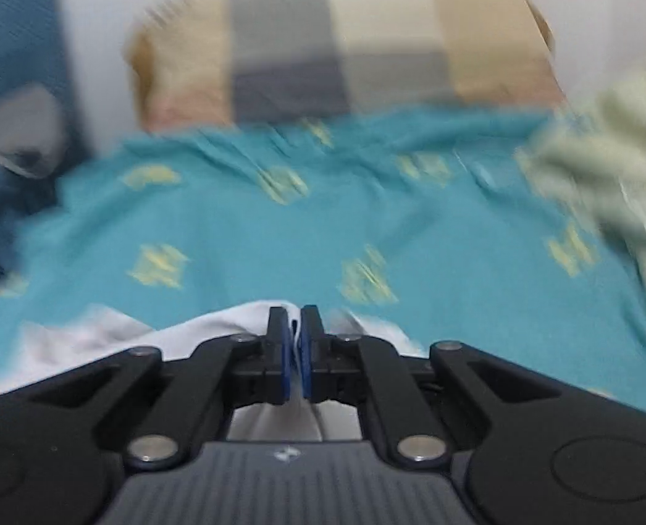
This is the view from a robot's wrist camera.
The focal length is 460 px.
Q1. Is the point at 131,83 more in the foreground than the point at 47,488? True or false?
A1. false

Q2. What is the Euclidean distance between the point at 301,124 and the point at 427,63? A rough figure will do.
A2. about 23 centimetres

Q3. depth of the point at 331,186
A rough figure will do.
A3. about 48 centimetres

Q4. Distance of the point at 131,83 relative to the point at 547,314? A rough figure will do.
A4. about 98 centimetres

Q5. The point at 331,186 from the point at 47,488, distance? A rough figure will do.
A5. about 45 centimetres

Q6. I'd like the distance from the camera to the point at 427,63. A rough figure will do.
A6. about 65 centimetres

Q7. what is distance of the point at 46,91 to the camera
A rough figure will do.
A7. about 85 centimetres

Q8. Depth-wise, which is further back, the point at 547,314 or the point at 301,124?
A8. the point at 301,124

